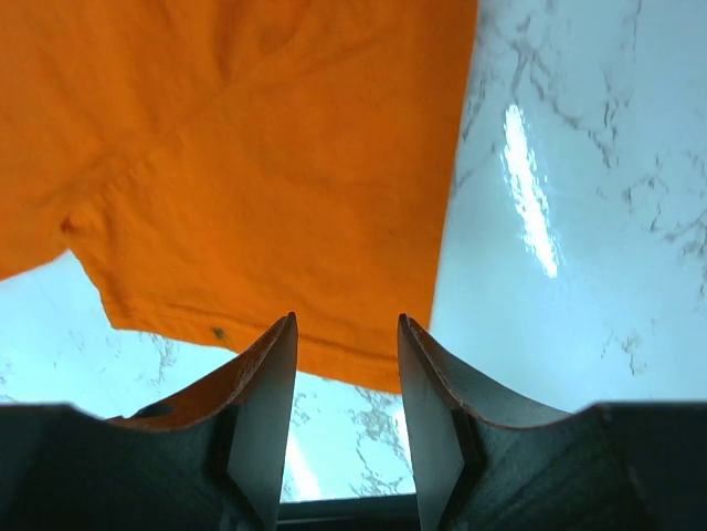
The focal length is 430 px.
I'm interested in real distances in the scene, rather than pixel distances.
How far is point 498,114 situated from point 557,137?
0.90 inches

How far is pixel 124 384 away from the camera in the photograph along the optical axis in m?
0.258

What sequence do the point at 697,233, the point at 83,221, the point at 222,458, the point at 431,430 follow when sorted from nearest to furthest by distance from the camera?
the point at 222,458 → the point at 431,430 → the point at 697,233 → the point at 83,221

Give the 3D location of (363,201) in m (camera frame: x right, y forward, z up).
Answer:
(0.005, 0.182, 0.027)

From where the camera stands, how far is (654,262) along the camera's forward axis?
0.165 meters

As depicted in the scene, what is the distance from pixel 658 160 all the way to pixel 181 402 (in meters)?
0.170

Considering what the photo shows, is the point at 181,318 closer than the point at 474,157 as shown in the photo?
No

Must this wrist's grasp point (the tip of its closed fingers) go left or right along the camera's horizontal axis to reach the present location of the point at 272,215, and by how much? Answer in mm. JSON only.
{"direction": "left", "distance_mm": 34}

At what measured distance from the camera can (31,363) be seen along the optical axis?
27.1 cm

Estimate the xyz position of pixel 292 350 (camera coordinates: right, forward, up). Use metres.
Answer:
(-0.018, 0.132, -0.025)

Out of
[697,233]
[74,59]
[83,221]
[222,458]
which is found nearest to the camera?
[222,458]

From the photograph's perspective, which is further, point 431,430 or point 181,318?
point 181,318

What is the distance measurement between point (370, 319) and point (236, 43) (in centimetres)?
12.9

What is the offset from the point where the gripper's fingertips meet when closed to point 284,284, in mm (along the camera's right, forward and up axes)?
(-30, 57, 12)

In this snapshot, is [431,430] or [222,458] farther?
[431,430]

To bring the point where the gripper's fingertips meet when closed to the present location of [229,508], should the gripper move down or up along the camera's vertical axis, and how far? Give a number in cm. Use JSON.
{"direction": "down", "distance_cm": 1.8}

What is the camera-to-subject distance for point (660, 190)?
155 mm

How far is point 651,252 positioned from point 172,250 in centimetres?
20.8

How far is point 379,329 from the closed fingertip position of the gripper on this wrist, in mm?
57

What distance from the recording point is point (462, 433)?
6.4 centimetres

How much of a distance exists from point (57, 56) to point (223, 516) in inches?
8.14

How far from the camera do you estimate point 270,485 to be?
100 mm

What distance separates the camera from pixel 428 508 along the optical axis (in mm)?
93

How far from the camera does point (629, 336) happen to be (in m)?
0.178

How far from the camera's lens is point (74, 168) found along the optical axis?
20.6 cm

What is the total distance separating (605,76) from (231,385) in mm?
154

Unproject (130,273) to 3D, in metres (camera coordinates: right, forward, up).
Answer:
(-0.114, 0.221, -0.004)
